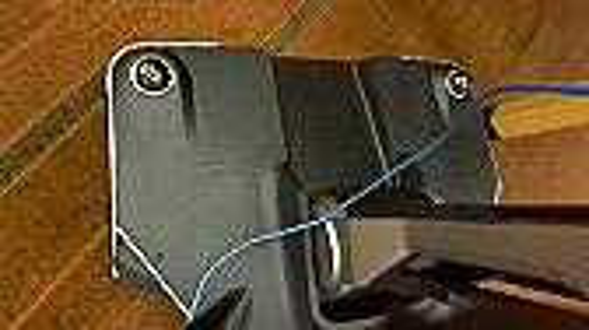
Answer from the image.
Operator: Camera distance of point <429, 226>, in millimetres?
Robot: Around 285 mm.
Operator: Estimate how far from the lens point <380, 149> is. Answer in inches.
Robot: 22.0 in from the camera.
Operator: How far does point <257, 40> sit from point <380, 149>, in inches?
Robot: 17.6 in
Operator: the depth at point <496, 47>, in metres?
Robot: The depth is 1.093 m.
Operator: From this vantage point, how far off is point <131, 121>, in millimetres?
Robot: About 410 mm.
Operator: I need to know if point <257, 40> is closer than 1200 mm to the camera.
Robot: yes
